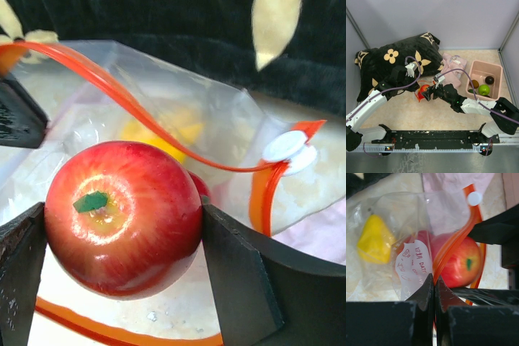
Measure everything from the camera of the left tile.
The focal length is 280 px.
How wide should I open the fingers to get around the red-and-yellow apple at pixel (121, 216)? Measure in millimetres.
About 69 mm

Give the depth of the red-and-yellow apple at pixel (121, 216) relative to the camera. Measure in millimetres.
About 109 mm

